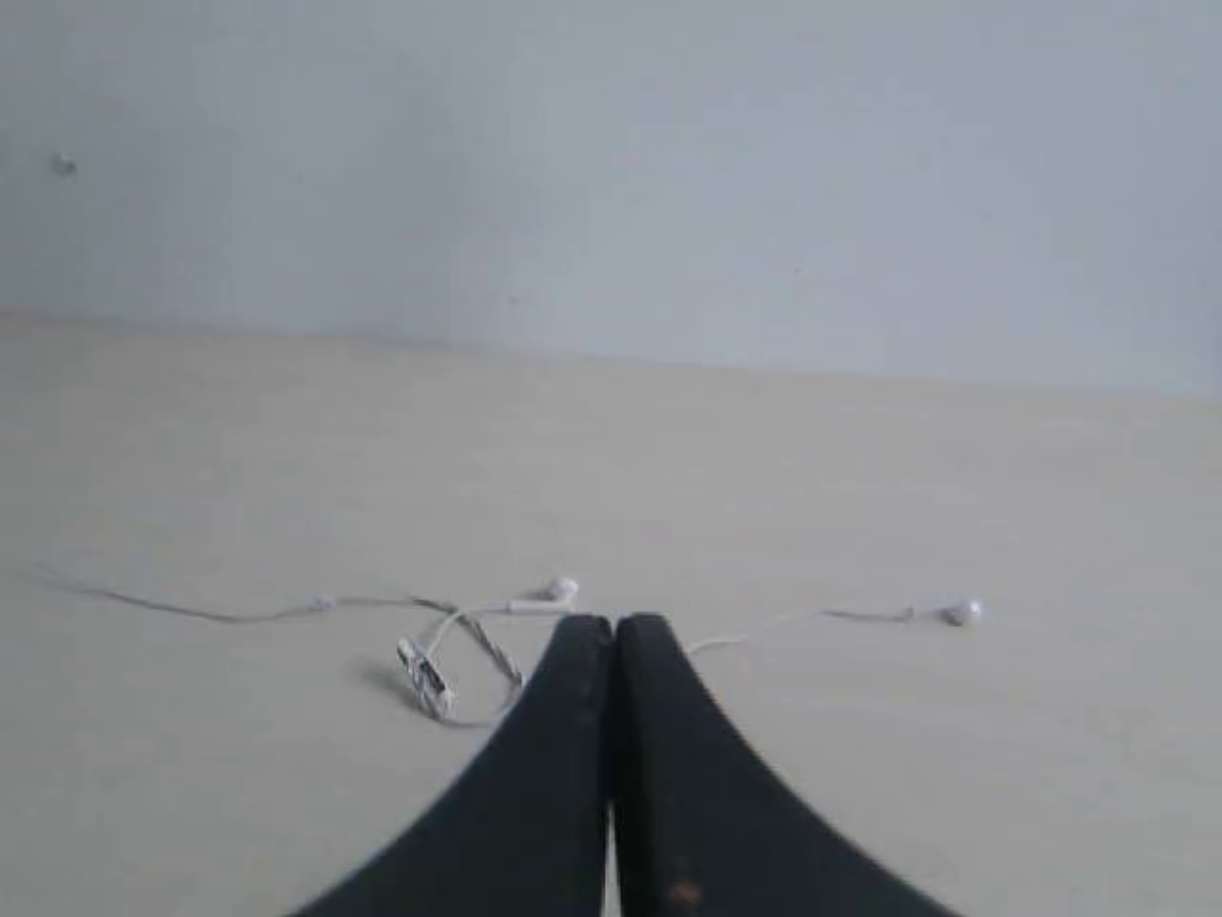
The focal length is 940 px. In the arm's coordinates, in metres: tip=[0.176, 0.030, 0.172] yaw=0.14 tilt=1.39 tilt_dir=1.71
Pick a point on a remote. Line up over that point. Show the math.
Remote: at (424, 677)
Going straight down, the gripper lands: below the picture
Gap right in the picture ≈ -0.071 m
Gap up in the picture ≈ 0.206 m
Picture right, in the arm's axes = (cos(yaw), sin(yaw)) = (cos(0.14), sin(0.14)) = (0.990, 0.140)
Picture up, in the arm's axes = (-sin(yaw), cos(yaw)) = (-0.140, 0.990)
Move = gap right × picture right + gap up × picture up = -0.071 × (0.990, 0.140) + 0.206 × (-0.140, 0.990) = (-0.099, 0.194) m
New position = tip + move = (0.176, 0.030) + (-0.099, 0.194) = (0.077, 0.224) m
Length of the move = √((-0.099)² + 0.194²) = 0.218 m
Lined up before moving (within 0.02 m)? 0.218 ≥ 0.02, so no
